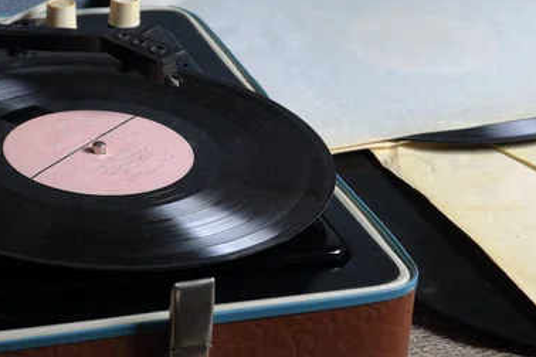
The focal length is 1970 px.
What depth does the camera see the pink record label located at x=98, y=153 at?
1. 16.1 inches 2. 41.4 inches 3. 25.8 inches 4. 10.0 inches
2
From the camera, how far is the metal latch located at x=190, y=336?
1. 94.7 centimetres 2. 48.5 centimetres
1
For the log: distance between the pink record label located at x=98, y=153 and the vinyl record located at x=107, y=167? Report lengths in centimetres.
1.7 centimetres
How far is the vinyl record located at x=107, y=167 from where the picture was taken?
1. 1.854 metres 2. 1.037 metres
2
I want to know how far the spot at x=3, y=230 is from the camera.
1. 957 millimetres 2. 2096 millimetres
1
